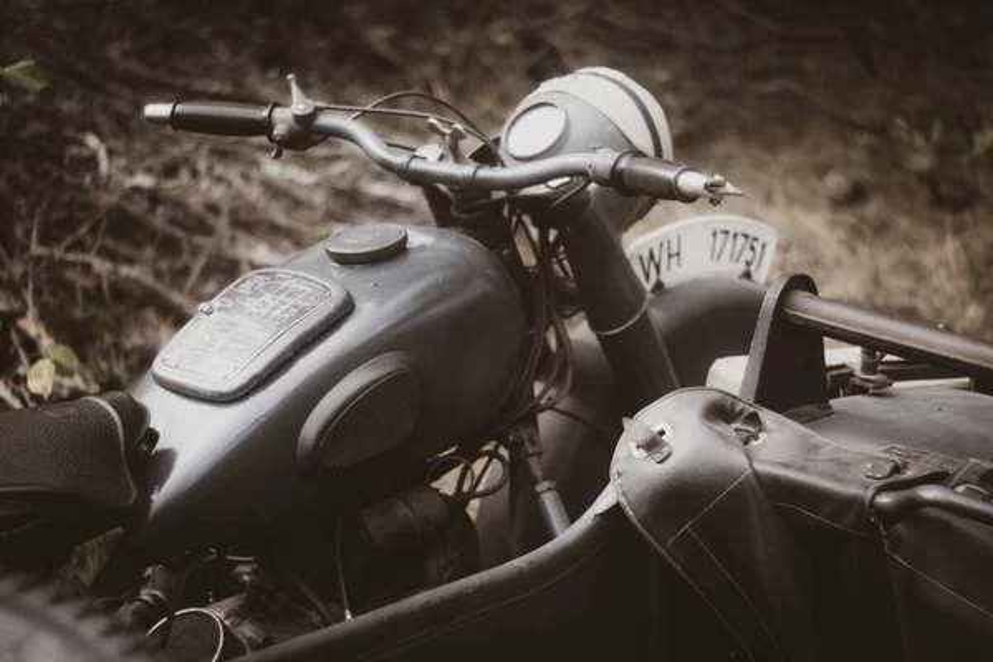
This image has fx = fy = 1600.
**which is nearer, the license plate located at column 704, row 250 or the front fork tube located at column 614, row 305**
The front fork tube

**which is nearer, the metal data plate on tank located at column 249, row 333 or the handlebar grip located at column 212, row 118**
The metal data plate on tank

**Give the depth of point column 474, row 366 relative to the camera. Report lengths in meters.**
2.02 m

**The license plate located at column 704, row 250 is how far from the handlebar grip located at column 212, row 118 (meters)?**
0.81 m

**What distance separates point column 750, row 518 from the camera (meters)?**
1.78 m

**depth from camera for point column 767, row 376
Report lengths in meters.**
2.00 m

